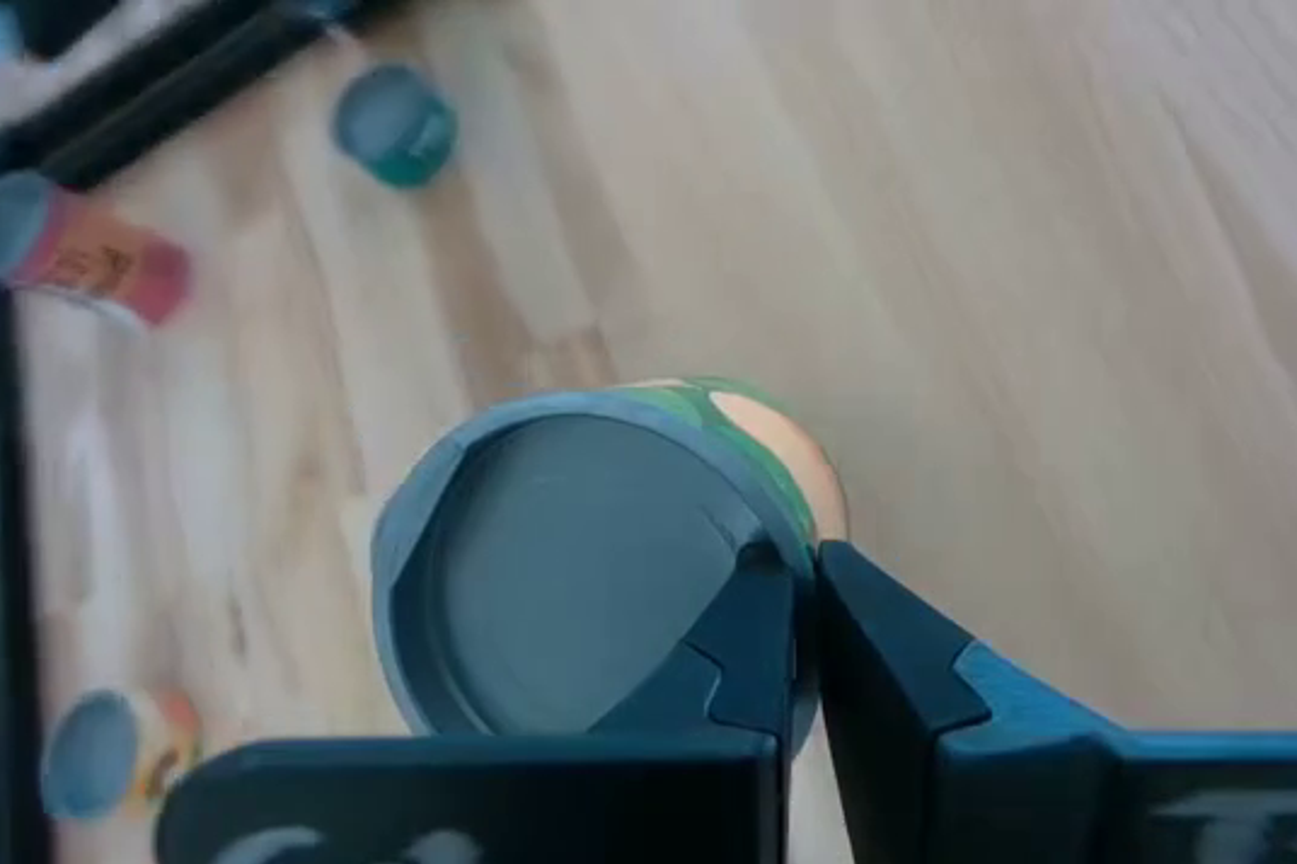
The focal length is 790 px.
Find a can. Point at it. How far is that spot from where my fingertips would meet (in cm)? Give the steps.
Where the fingertips would meet: pixel (801, 580), depth ≈ 11.0 cm
Can: pixel (47, 240), depth ≈ 44.0 cm
Ahead = object depth - fingertip depth = 44.0 - 11.0 = 33.0 cm
Right of the fingertips ≈ -39.7 cm
Down from the fingertips ≈ -13.4 cm
Straight-line distance = √(ahead² + right² + down²) = √(33.0² + (-39.7)² + (-13.4)²) = 53.3 cm
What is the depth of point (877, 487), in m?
0.204
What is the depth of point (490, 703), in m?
0.120
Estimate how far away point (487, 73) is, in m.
0.472
